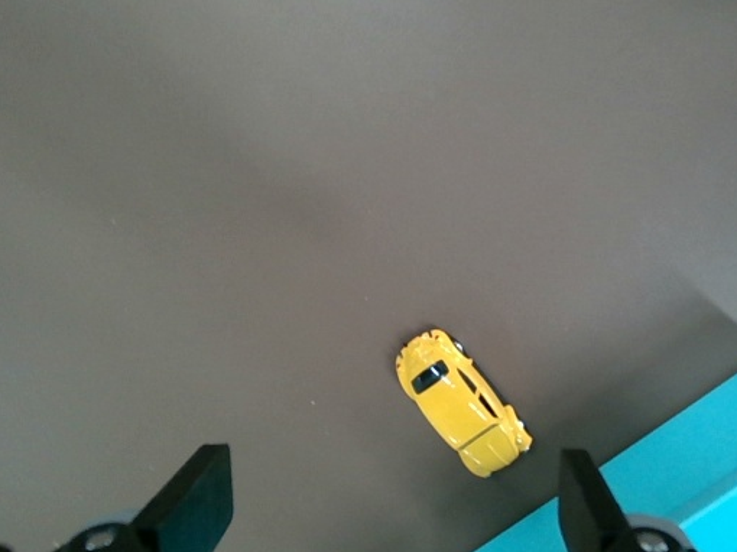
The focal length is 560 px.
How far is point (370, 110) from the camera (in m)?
0.355
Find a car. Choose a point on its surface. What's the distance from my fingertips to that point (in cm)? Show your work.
Where the fingertips would meet: at (400, 460), depth ≈ 16.4 cm
Car: at (463, 405), depth ≈ 35.2 cm
Forward = object depth - fingertip depth = 35.2 - 16.4 = 18.8 cm
Right of the fingertips ≈ 2.7 cm
Down from the fingertips ≈ 3.4 cm
Total distance = √(forward² + right² + down²) = √(18.8² + 2.7² + 3.4²) = 19.3 cm
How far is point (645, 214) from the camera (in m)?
0.357
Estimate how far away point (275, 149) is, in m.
0.362
